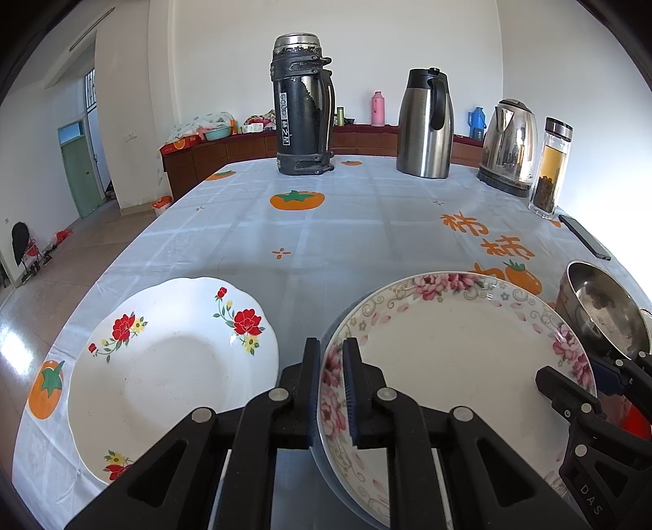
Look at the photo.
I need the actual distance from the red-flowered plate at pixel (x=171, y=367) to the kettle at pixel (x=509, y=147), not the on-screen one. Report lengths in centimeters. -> 72.9 centimetres
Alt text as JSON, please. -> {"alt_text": "Two floral plates on a covered table with flasks, a kettle and a metal bowl, seen past black gripper parts."}
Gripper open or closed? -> It looks open.
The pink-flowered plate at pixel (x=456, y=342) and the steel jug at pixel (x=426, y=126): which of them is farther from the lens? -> The steel jug
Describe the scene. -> A table with a pale cloth printed with orange fruit holds two floral plates, a metal bowl, flasks, a kettle and a clear bottle. Black gripper parts reach in from the bottom edge. Behind the table are a wooden counter with more items, white walls and a hallway on the left.
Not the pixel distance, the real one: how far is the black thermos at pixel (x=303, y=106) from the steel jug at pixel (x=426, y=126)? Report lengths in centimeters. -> 25.6 centimetres
